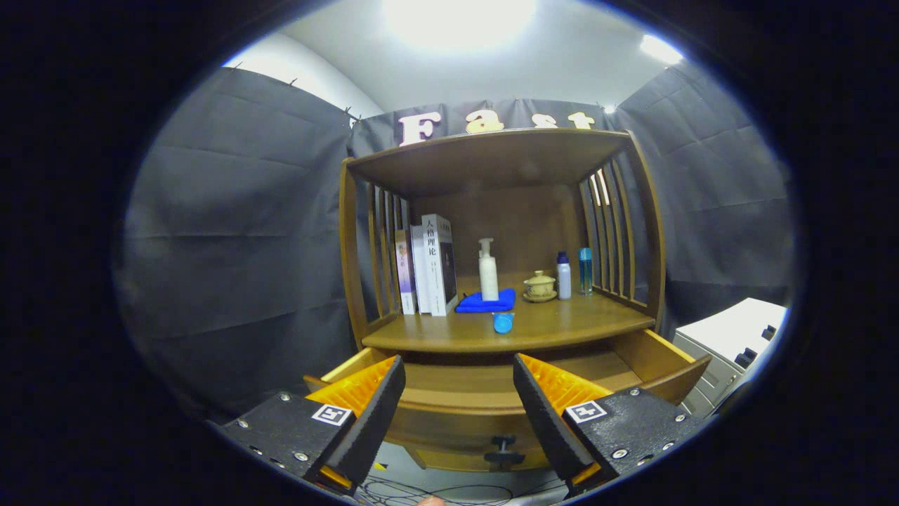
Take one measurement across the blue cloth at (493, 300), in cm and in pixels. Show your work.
Physical size: about 14.0 cm
Edge pixels: (457, 305), (514, 298)
Apparent size = sqrt((514 - 457)^2 + (305 - 298)^2) = 57 px
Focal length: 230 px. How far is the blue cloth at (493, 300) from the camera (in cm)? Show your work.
Distance = focal length * physical size / apparent size = 230 * 14.0 / 57 = 56.5 cm
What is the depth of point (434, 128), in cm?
120.9
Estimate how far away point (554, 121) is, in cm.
109.6
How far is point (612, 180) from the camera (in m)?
0.41
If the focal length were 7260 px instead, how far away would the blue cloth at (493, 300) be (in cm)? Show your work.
Distance = focal length * physical size / apparent size = 7260 * 14.0 / 57 = 1783.2 cm
